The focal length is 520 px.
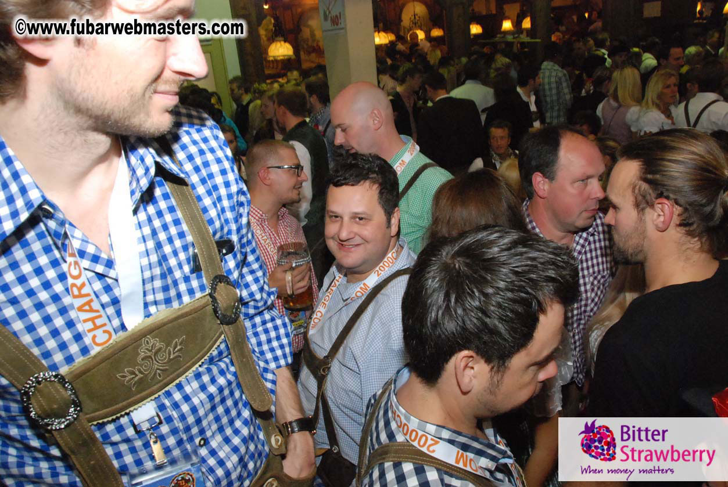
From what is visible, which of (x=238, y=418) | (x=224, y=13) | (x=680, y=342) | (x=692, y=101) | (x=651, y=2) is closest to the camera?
(x=238, y=418)

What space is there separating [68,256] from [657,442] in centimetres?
185

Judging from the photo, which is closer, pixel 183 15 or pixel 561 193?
pixel 183 15

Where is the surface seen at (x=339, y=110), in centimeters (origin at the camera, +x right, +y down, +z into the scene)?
(-19, -99, 384)

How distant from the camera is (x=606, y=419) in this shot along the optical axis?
1.82 meters

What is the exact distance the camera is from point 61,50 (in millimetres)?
1016

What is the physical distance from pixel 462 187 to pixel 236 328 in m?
1.50

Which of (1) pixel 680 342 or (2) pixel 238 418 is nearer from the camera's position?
(2) pixel 238 418

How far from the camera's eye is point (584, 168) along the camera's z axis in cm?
287

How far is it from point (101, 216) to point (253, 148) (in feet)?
8.78

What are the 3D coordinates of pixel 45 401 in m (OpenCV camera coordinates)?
(-0.62, 0.31, 1.02)

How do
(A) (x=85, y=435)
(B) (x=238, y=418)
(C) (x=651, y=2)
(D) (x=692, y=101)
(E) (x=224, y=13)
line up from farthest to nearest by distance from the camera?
(C) (x=651, y=2) → (E) (x=224, y=13) → (D) (x=692, y=101) → (B) (x=238, y=418) → (A) (x=85, y=435)

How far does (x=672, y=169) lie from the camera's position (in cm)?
192

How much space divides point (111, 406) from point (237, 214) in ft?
1.92

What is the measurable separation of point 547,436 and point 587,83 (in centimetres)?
826

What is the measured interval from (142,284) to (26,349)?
0.87 ft

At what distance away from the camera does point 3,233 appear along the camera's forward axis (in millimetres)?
997

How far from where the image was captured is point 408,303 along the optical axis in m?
1.43

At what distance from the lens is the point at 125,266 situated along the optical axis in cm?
118

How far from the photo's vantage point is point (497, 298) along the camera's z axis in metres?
1.29

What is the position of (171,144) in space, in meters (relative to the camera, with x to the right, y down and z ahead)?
(-0.51, -0.26, 1.39)

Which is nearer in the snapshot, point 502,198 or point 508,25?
point 502,198

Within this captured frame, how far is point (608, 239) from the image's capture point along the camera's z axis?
2.94 meters
